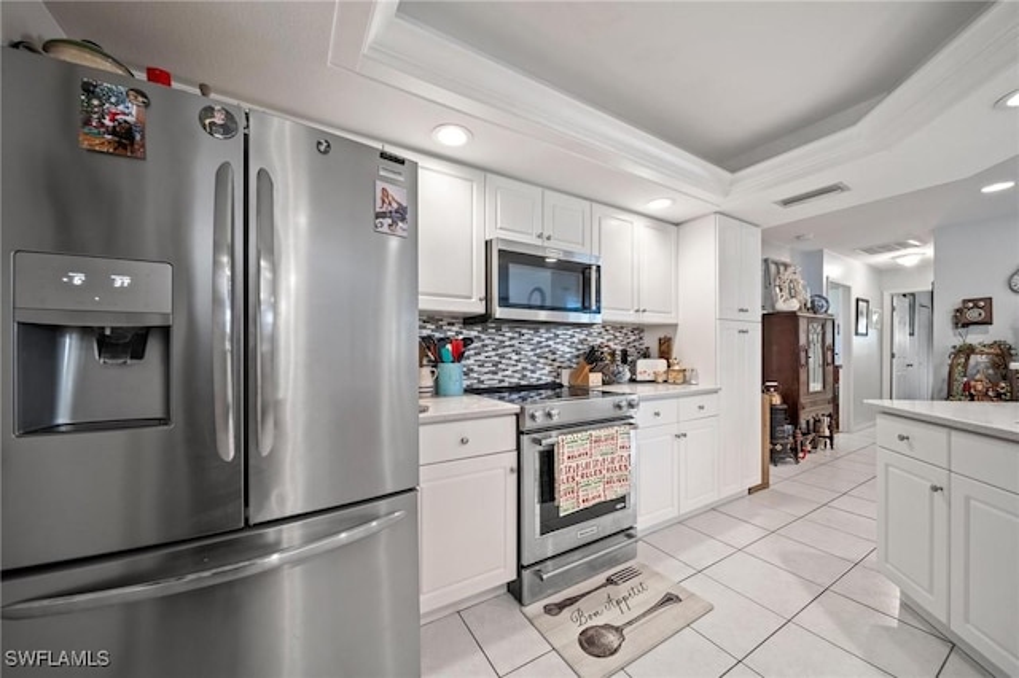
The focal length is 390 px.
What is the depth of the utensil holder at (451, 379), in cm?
223.2
